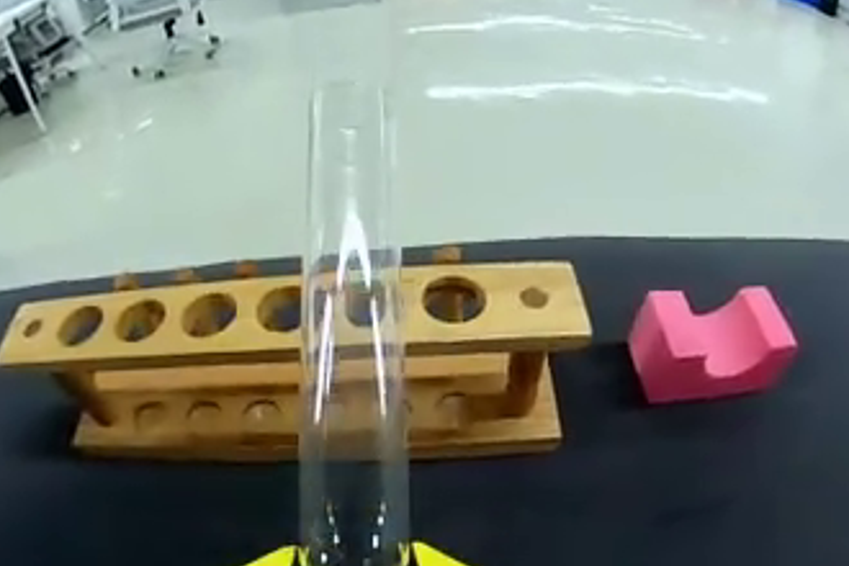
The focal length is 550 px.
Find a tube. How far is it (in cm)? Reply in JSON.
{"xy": [353, 436], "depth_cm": 9.8}
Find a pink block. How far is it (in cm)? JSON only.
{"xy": [737, 348], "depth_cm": 22.8}
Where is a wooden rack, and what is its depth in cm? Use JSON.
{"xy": [214, 353], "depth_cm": 18.5}
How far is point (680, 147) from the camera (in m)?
1.824
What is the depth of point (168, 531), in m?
0.229
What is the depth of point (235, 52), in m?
2.838
